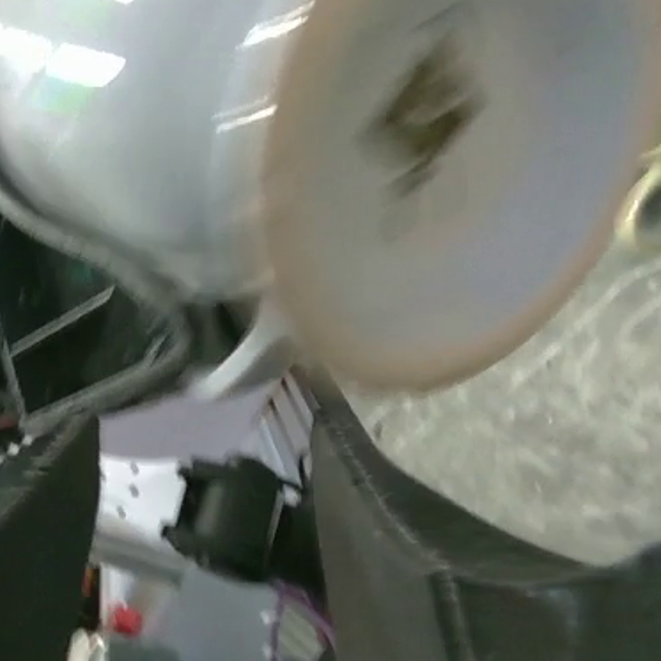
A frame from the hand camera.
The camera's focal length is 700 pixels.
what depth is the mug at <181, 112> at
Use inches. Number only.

4.3

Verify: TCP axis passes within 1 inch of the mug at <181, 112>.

no

